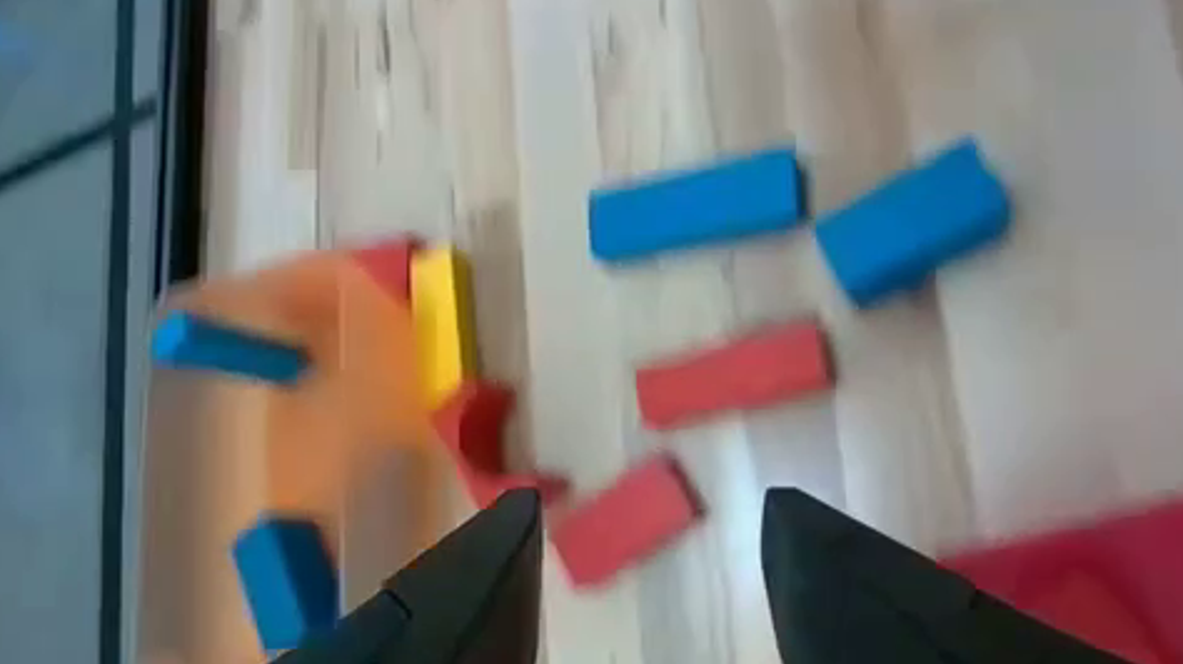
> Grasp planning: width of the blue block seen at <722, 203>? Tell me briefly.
About 3.1 cm across.
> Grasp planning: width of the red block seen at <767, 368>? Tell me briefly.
About 2.5 cm across.
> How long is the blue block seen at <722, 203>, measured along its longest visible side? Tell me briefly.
Roughly 9.1 cm.
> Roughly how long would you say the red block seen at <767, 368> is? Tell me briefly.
That's around 7.6 cm.
